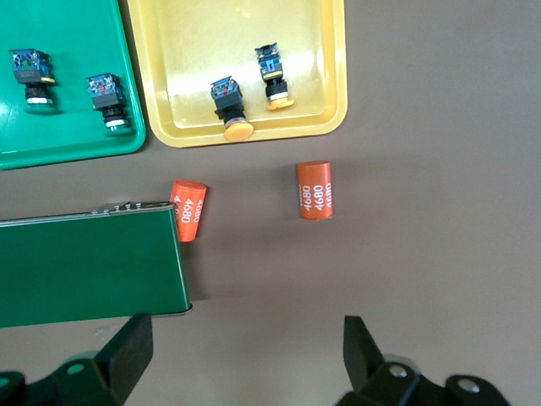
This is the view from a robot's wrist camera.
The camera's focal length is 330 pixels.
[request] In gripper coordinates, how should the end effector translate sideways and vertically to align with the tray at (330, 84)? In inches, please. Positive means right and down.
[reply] (3.6, -7.4)
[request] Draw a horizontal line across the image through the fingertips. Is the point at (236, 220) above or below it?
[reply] above
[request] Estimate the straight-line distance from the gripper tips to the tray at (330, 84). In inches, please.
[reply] 14.4
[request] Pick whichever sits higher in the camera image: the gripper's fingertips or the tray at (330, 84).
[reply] the tray at (330, 84)
